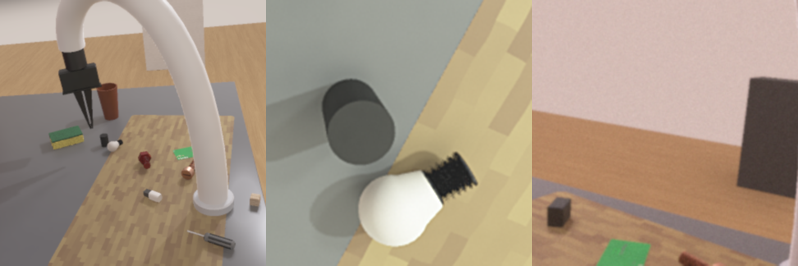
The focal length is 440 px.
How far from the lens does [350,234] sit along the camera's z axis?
0.211 m

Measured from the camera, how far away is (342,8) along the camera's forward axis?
0.574ft

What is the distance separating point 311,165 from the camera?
19.5 centimetres

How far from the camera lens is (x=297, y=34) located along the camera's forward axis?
0.571ft
